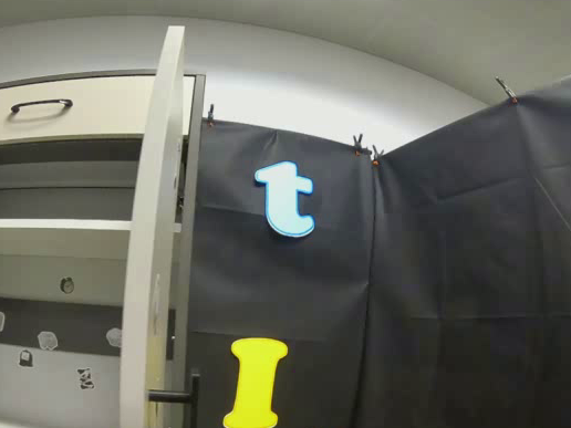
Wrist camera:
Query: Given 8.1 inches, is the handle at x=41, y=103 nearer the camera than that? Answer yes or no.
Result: no
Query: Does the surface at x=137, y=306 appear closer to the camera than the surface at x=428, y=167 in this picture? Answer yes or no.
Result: yes
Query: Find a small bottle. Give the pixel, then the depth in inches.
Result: not found
